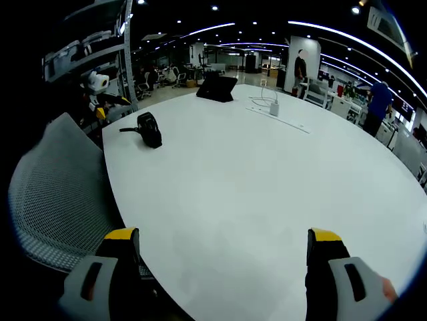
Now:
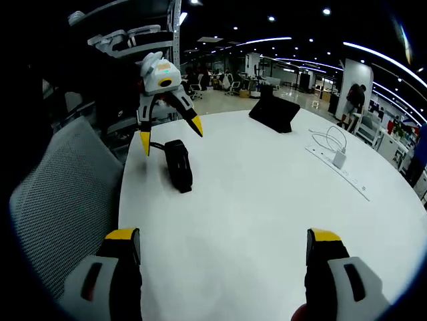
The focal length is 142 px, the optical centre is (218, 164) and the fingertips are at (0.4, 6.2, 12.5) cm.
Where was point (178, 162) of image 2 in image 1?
[150, 126]
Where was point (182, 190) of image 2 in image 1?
[154, 146]
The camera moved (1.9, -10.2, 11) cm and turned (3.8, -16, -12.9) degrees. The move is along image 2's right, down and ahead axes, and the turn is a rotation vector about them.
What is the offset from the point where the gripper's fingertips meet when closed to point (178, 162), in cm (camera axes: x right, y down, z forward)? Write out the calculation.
Same point in image 1: (150, 126)
Lens distortion: too large to triangulate
Depth by eye ≈ 26.7 cm
Right of the camera ≈ -7.8 cm
Down from the camera ≈ -0.3 cm
Offset = (right, down, depth) - fingertips = (-7.8, -0.3, 26.7) - (0.4, 6.2, 12.5) = (-8.2, -6.5, 14.2) cm
If I closed now, would that point be between the fingertips? no
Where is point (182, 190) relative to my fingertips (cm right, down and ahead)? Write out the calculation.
Same point in image 1: (154, 146)
Lens distortion: too large to triangulate
Depth by eye ≈ 28.3 cm
Right of the camera ≈ -7.6 cm
Down from the camera ≈ 5.4 cm
Offset = (right, down, depth) - fingertips = (-7.6, 5.4, 28.3) - (0.4, 6.2, 12.5) = (-8.0, -0.8, 15.8) cm
If I closed now, would that point be between the fingertips? no
